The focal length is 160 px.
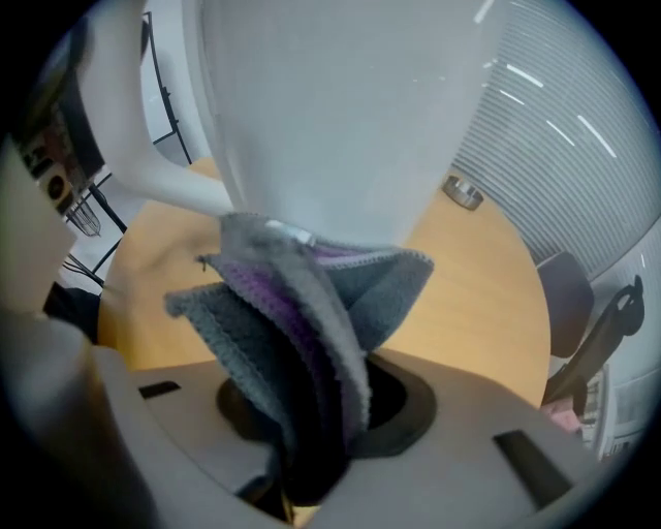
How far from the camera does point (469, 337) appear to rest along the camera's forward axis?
136 millimetres

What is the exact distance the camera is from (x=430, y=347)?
13.1 centimetres

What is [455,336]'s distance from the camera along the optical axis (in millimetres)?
138
